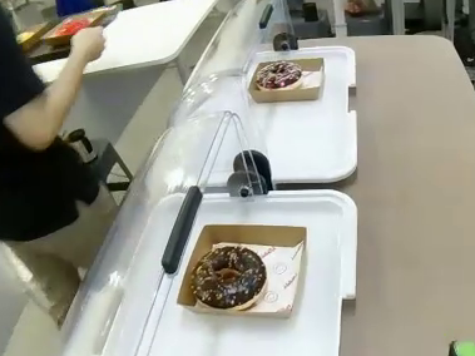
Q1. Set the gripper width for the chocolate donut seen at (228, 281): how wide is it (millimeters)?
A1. 89 mm or so.

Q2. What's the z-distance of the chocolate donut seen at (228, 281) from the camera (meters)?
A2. Somewhere near 0.544 m.

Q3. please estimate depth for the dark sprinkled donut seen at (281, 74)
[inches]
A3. Depth: 33.8 in.

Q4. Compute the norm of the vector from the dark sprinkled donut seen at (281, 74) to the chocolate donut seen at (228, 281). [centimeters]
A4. Somewhere around 48.9 cm.

